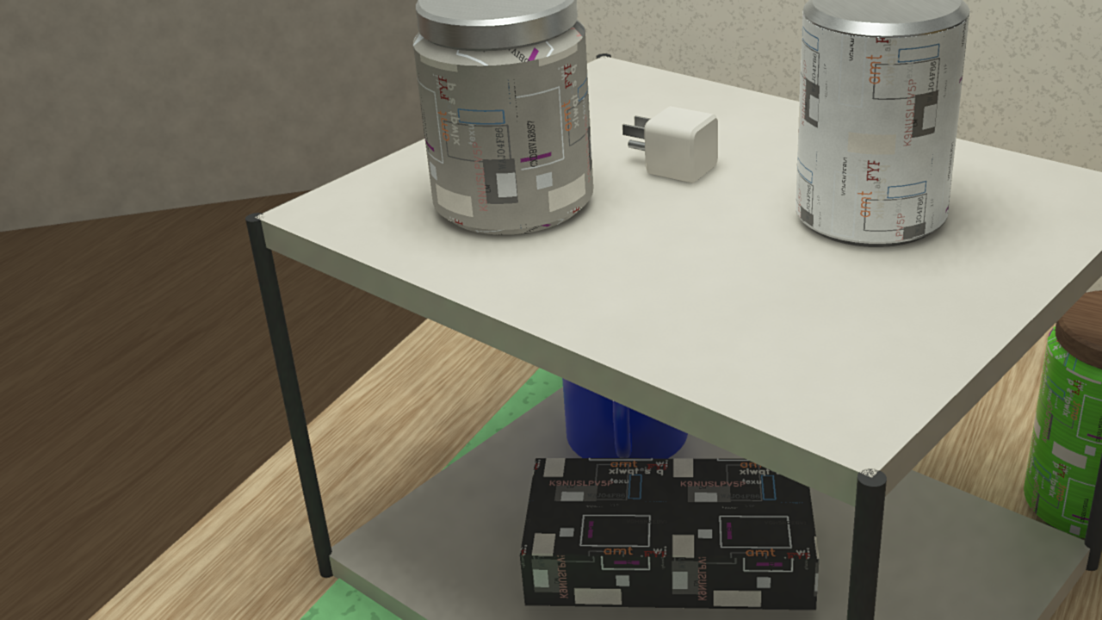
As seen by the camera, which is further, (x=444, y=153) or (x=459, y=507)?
(x=459, y=507)

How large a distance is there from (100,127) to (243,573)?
2.65 m

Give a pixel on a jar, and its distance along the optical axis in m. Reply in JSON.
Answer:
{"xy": [504, 112], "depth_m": 0.602}

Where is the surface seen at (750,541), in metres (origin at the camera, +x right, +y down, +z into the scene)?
(0.114, 0.132, 0.723)

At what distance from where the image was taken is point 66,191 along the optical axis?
326.9 centimetres

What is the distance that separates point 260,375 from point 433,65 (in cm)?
209.9

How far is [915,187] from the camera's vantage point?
587mm

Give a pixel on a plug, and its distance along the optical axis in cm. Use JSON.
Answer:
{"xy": [677, 143], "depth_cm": 66.9}

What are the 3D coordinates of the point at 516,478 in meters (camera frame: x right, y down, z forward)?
(-0.023, 0.113, 0.852)

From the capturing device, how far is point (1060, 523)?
31.01 inches

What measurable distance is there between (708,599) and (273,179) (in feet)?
9.18

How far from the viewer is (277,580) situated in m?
0.81

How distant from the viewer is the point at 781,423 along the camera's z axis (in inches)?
19.32

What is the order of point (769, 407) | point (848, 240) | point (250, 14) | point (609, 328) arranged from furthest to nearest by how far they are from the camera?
point (250, 14) → point (848, 240) → point (609, 328) → point (769, 407)

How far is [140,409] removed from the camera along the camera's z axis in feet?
8.33

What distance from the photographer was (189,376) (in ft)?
8.63

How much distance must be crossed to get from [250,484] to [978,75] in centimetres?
62.8

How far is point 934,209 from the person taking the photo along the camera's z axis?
600 millimetres

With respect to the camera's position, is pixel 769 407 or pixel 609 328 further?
pixel 609 328
